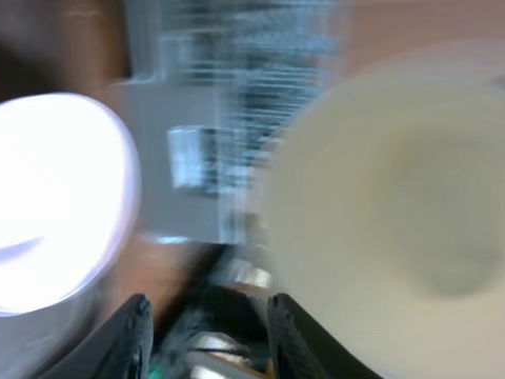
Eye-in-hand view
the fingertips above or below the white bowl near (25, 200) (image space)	below
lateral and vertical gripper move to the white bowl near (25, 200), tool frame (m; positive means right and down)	-0.117, 0.031
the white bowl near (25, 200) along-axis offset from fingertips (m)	0.125
